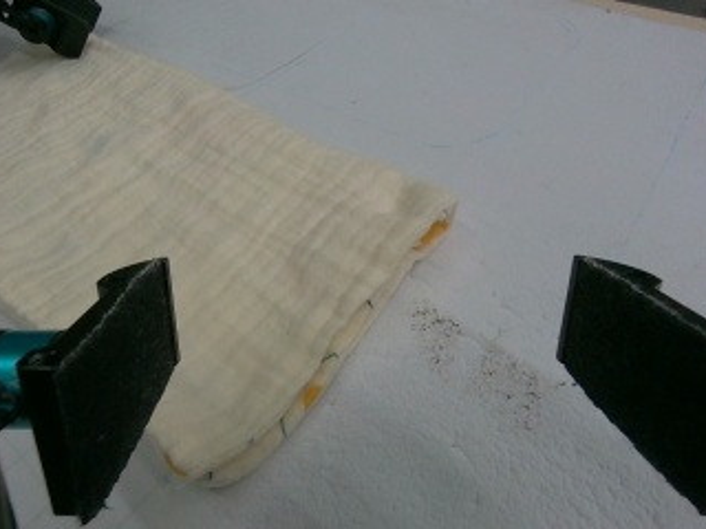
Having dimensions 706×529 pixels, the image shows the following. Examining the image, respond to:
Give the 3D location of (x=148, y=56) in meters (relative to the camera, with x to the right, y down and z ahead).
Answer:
(-0.132, -0.135, 0.300)

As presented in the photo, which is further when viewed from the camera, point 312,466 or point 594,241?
point 594,241

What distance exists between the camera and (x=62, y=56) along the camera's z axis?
287mm

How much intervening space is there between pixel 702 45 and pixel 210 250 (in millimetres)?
313

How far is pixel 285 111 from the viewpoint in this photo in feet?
0.843

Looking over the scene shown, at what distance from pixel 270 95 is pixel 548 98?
0.496 ft

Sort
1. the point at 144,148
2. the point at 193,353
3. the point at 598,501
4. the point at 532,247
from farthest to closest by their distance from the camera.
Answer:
the point at 144,148 → the point at 532,247 → the point at 193,353 → the point at 598,501

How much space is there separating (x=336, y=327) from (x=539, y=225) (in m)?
0.097

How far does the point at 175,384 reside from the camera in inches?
6.04

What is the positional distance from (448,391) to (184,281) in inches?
4.12

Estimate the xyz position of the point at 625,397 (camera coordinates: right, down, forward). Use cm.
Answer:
(4.5, 2.2, 8.3)

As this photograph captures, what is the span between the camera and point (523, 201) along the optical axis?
0.694 feet

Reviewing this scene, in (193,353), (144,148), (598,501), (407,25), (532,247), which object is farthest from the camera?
(407,25)

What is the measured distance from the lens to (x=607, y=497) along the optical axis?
0.444 ft

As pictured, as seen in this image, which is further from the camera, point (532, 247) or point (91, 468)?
point (532, 247)

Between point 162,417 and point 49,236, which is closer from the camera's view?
point 162,417

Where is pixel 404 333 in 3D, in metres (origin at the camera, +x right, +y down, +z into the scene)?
(0.018, 0.024, 0.168)

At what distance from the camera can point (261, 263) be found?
18.7 cm

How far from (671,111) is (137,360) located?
281mm

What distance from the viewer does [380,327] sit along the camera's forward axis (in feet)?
0.557

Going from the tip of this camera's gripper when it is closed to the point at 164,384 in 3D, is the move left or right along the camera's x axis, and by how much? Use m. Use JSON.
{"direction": "left", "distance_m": 0.038}

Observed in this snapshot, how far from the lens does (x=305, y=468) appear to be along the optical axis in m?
0.138

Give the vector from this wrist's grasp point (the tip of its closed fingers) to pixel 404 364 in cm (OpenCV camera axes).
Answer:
(1.7, 2.7, 4.7)

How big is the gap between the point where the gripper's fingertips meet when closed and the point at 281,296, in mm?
69

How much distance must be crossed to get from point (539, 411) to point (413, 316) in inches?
1.94

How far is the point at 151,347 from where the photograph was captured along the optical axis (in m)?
0.088

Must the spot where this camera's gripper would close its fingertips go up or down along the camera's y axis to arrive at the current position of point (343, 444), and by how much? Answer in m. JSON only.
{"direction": "down", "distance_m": 0.047}
